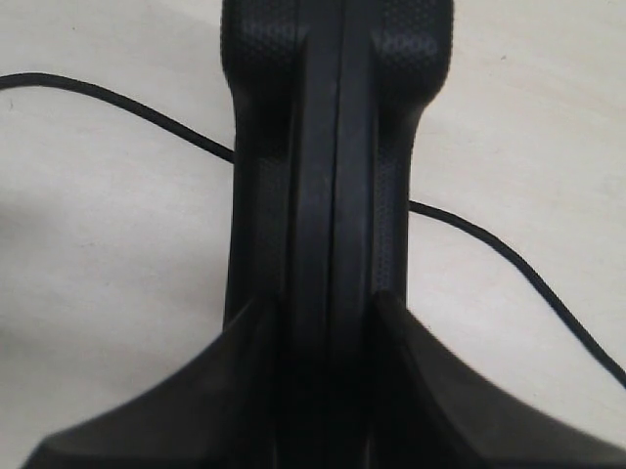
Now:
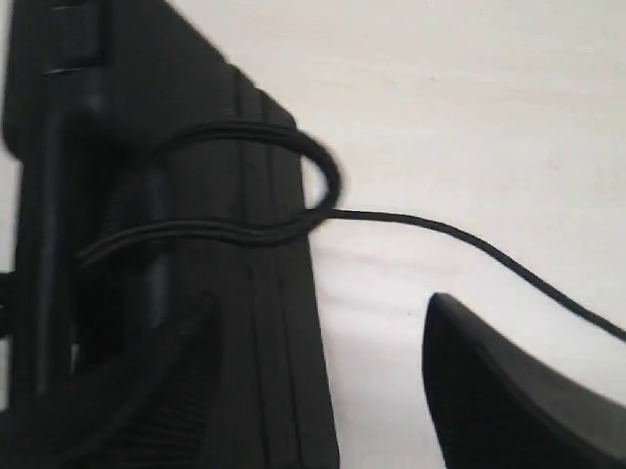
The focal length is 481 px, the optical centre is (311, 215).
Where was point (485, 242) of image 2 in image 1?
[522, 260]
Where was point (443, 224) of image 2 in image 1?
[484, 233]
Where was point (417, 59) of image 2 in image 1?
[494, 35]
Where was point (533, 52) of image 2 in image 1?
[615, 61]
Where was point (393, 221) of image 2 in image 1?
[431, 219]
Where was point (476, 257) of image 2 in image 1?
[510, 277]
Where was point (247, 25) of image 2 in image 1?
out of view
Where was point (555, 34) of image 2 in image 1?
out of view
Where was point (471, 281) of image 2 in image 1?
[500, 303]
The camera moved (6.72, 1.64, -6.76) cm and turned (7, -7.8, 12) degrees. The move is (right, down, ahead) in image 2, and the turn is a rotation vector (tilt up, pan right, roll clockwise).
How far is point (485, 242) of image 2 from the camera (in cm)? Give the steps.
Same point in image 1: (522, 260)
Lens distortion: small
Corrected for the turn = (522, 260) rotated by (-7, 7.8, -12) degrees = (621, 269)
Disparity in x = 621 - 485 = 136 px
Pixels from centre = 621 - 311 = 310 px
Depth = (focal length * move right - pixels from centre * move ahead) / disparity = (481 * 6.72 - 310 * (-6.76)) / 136 = (3232.32 - (-2095.6)) / 136 = 5327.92 / 136 = 39.2 cm
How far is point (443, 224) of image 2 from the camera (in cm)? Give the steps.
Same point in image 1: (484, 233)
Lens distortion: small
Corrected for the turn = (484, 233) rotated by (-7, 7.8, -12) degrees = (570, 249)
Disparity in x = 570 - 443 = 127 px
Pixels from centre = 570 - 311 = 259 px
Depth = (focal length * move right - pixels from centre * move ahead) / disparity = (481 * 6.72 - 259 * (-6.76)) / 127 = (3232.32 - (-1750.84)) / 127 = 4983.16 / 127 = 39.2 cm
